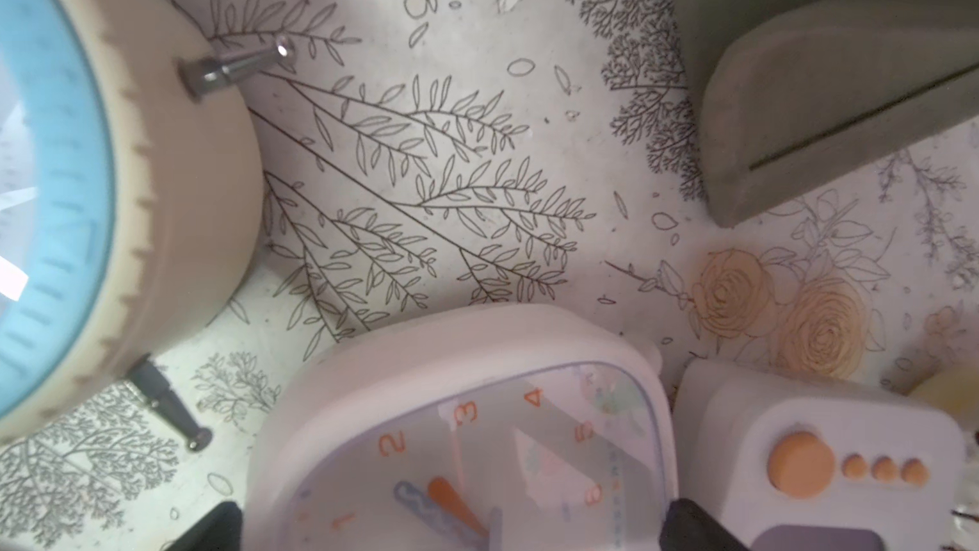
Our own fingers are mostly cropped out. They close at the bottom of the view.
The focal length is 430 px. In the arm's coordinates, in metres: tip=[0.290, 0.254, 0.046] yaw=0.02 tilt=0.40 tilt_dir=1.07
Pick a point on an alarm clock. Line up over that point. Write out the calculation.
Alarm clock: pixel (54, 189)
Spot straight below the gripper: (434, 453)
Error right in the picture ≈ -0.056 m
Error up in the picture ≈ 0.066 m
Picture right, in the arm's axes = (cos(yaw), sin(yaw)) = (cos(0.02), sin(0.02)) = (1.000, 0.020)
Picture up, in the arm's axes = (-sin(yaw), cos(yaw)) = (-0.020, 1.000)
Move = error right × picture right + error up × picture up = -0.056 × (1.000, 0.020) + 0.066 × (-0.020, 1.000) = (-0.057, 0.065) m
Target = tip + move = (0.290, 0.254) + (-0.057, 0.065) = (0.233, 0.319) m
Distance to move = √((-0.057)² + 0.065²) = 0.086 m
Lined up to begin with (within 0.02 m)? 0.086 ≥ 0.02, so no
